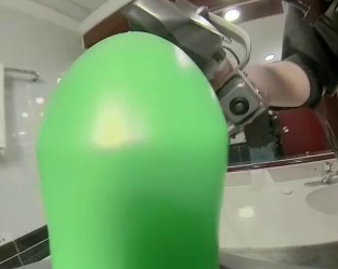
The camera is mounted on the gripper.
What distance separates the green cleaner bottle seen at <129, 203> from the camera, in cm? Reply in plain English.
The z-distance from the camera to the green cleaner bottle seen at <129, 203> is 4.4 centimetres.
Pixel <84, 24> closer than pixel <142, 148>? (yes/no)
no
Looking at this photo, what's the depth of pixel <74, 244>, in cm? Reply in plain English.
The z-distance from the camera to pixel <74, 244> is 4.1 centimetres.
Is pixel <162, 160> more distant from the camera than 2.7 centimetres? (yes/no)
yes
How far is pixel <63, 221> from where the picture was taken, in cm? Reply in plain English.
The estimated depth of pixel <63, 221> from the camera is 4.4 centimetres.
